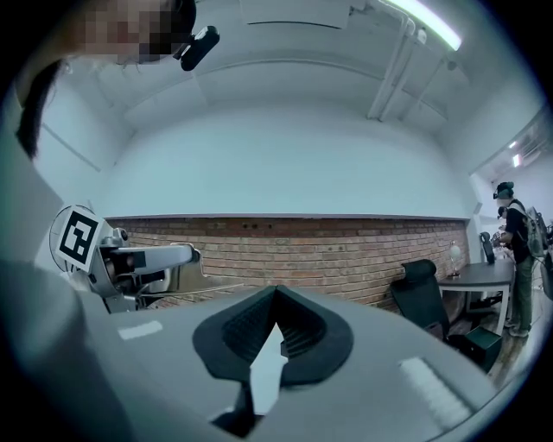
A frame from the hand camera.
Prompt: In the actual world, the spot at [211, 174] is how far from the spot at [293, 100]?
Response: Around 1443 mm

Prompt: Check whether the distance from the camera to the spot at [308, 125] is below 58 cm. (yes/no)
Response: No

